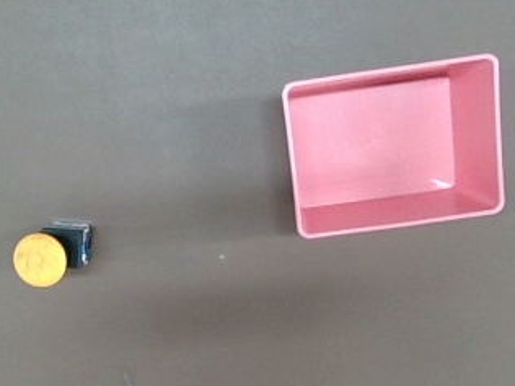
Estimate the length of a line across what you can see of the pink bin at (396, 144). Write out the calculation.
Actual size ≈ 15.1 cm
Edge pixels: (290, 160), (498, 133)
Size in the image = √((498 - 290)² + (160 - 133)²) = 210 px
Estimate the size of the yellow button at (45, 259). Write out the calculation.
Actual size ≈ 3.6 cm
Edge pixels: (13, 259), (66, 259)
Size in the image = 66 - 13 = 53 px
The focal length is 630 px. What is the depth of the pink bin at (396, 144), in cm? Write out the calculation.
Depth = focal length · actual size / size in the image = 630 · 15.1 / 210 = 45.3 cm
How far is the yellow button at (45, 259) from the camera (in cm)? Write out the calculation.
Depth = focal length · actual size / size in the image = 630 · 3.6 / 53 = 42.8 cm
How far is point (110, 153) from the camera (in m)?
0.51
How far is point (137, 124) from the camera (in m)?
0.50
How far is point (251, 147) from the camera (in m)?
0.50
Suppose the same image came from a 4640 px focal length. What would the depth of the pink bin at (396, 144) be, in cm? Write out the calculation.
Depth = focal length · actual size / size in the image = 4640 · 15.1 / 210 = 333.6 cm
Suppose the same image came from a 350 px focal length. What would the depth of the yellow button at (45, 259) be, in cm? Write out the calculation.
Depth = focal length · actual size / size in the image = 350 · 3.6 / 53 = 23.8 cm
